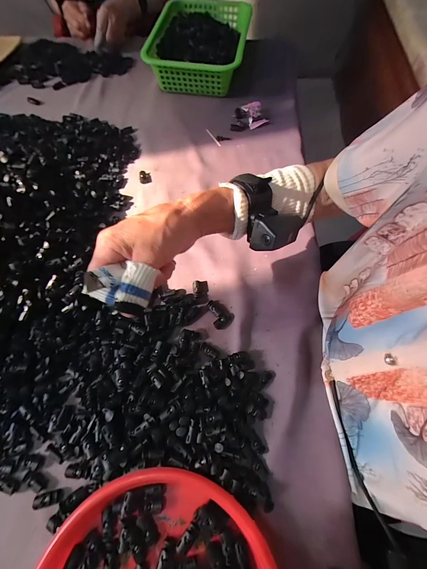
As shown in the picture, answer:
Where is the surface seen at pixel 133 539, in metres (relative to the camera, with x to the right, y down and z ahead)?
(-0.085, 0.273, 0.273)

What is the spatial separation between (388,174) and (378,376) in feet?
0.67

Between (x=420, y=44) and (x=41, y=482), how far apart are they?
150.9cm

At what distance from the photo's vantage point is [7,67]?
63.1cm

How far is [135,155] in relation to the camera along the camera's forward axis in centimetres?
49.1

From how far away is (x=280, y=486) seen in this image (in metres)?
0.30

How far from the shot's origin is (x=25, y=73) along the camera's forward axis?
1.960 ft

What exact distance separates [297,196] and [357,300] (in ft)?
0.44

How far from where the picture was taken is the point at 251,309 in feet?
1.22

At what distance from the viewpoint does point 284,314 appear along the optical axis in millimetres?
369

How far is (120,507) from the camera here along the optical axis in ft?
0.95

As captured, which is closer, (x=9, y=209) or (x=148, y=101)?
(x=9, y=209)

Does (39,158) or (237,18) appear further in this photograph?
(237,18)

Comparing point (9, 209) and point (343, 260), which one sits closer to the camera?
point (343, 260)

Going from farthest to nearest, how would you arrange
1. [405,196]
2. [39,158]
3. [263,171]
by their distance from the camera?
1. [263,171]
2. [39,158]
3. [405,196]

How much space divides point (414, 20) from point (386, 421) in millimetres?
1340

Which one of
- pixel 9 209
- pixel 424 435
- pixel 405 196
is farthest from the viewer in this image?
pixel 9 209

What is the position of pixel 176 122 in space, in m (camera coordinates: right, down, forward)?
(-0.082, -0.364, 0.521)

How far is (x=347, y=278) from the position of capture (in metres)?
0.32

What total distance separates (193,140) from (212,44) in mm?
232

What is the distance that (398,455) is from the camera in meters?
0.25

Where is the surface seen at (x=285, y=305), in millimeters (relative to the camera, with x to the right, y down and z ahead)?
(112, 32, 374)

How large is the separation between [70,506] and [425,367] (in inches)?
15.67
